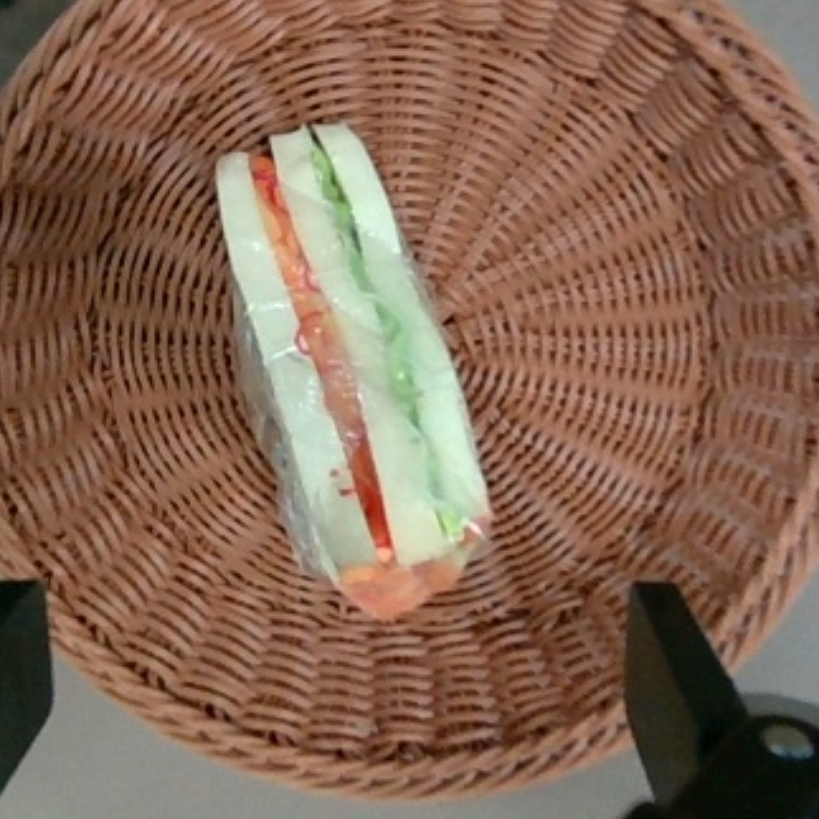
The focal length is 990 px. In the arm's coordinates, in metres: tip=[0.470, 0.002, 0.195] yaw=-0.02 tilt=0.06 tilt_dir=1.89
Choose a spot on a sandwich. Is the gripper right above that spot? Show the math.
Sandwich: at (353, 386)
Where the gripper would land: (376, 461)
Gap right in the image ~ -0.006 m
Gap up in the image ~ 0.015 m
Image right, in the arm's axes = (cos(yaw), sin(yaw)) = (cos(-0.02), sin(-0.02)) = (1.000, -0.020)
Image up, in the arm's axes = (-sin(yaw), cos(yaw)) = (0.020, 1.000)
Move = gap right * image right + gap up * image up = -0.006 * (1.000, -0.020) + 0.015 * (0.020, 1.000) = (-0.006, 0.015) m
Target = tip + move = (0.470, 0.002) + (-0.006, 0.015) = (0.464, 0.017) m
Length of the move = sqrt((-0.006)**2 + 0.015**2) = 0.016 m
Lined up (within 0.02 m)? 0.016 < 0.02, so yes
